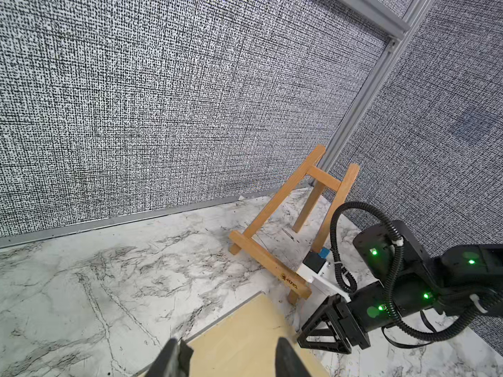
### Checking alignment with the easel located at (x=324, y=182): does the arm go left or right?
The easel located at (x=324, y=182)? right.

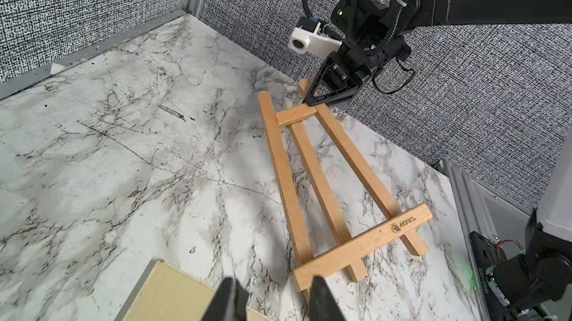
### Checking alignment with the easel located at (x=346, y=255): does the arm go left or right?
The easel located at (x=346, y=255)? right.

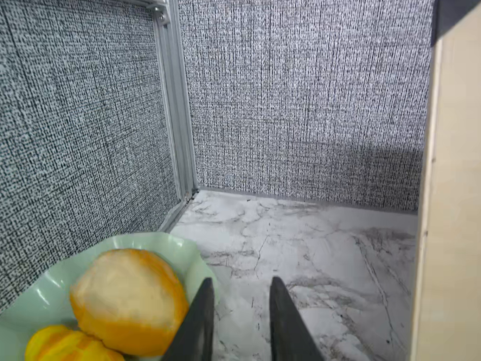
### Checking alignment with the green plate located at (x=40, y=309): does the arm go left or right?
The green plate located at (x=40, y=309)? left.

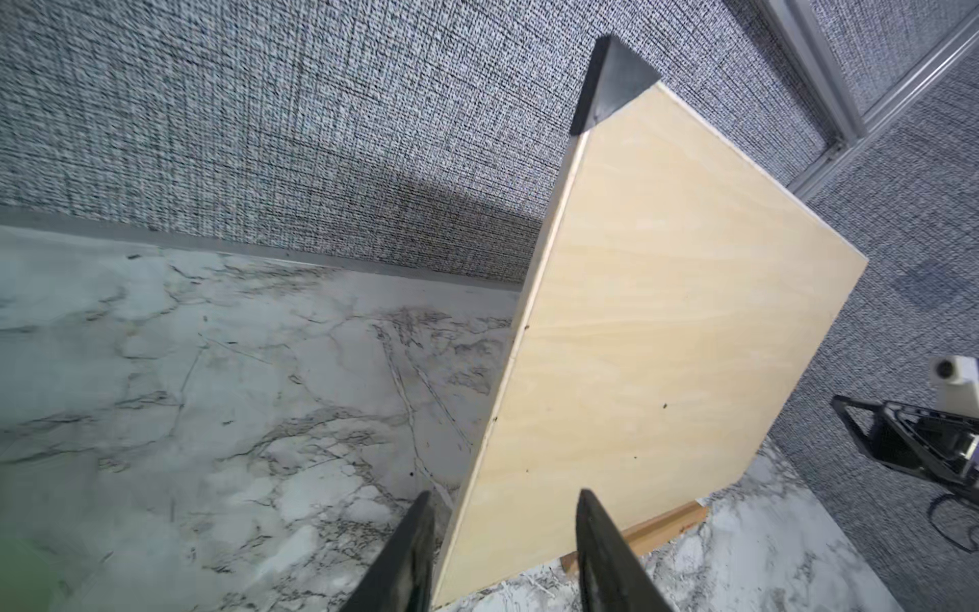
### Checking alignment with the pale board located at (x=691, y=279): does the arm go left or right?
The pale board located at (x=691, y=279)? right.

